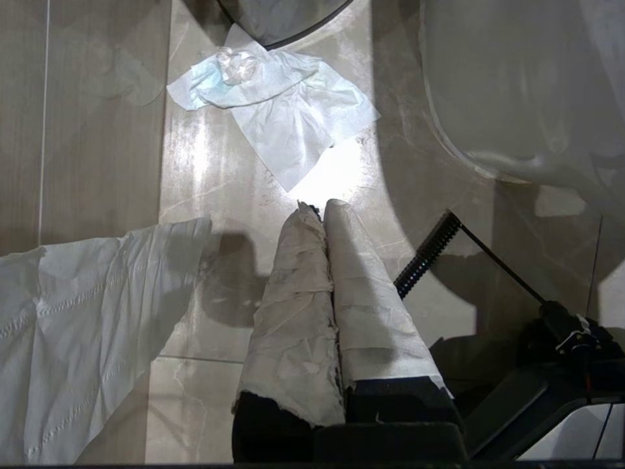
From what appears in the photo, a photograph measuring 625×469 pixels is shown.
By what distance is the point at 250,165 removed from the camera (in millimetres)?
580

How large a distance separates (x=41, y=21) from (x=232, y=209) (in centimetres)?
32.9

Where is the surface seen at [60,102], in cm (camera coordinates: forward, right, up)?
(31.5, -19.6, 10.2)

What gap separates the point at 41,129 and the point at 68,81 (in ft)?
0.176

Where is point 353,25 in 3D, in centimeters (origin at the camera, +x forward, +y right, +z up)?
(58.4, 5.4, 28.4)

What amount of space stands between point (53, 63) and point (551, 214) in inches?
24.55

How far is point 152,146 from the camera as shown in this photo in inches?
20.98

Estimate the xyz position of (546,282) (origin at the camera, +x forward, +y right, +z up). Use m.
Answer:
(0.627, 0.330, -0.068)

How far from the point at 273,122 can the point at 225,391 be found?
1.267 feet

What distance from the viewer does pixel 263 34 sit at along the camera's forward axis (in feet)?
1.726

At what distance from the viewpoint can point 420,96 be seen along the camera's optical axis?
0.597 metres

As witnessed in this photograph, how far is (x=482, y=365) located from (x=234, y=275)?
380 millimetres

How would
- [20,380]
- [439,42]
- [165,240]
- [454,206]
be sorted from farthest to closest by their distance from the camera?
[454,206]
[439,42]
[165,240]
[20,380]

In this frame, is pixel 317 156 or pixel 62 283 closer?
pixel 62 283

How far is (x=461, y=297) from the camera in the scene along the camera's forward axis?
0.618m

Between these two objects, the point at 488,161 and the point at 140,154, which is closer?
the point at 140,154

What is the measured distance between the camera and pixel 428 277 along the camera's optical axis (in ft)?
2.007

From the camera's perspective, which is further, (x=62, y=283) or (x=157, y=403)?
(x=157, y=403)

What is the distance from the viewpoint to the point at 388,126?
0.595 meters

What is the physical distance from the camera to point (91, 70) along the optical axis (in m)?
0.358

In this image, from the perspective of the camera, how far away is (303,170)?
1.912 feet

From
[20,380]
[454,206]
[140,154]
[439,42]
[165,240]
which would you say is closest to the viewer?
[20,380]

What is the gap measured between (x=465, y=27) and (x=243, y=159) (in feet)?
1.015
